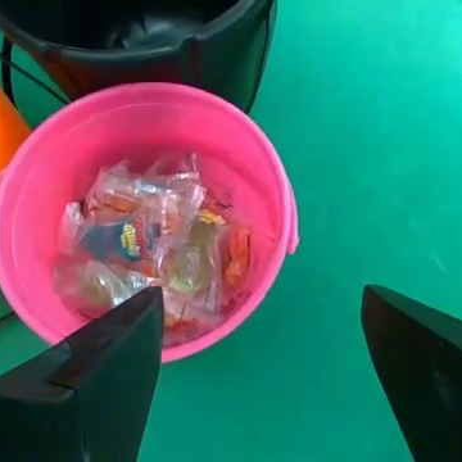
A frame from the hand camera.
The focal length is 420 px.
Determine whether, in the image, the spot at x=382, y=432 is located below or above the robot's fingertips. below
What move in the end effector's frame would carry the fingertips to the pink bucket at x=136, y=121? left 6.4 cm / up 3.2 cm / forward 14.9 cm
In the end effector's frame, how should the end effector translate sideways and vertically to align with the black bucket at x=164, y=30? left 6.8 cm / up 9.4 cm
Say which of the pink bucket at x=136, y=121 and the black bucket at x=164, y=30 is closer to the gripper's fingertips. pink bucket
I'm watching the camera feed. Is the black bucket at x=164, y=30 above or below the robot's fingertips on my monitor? above
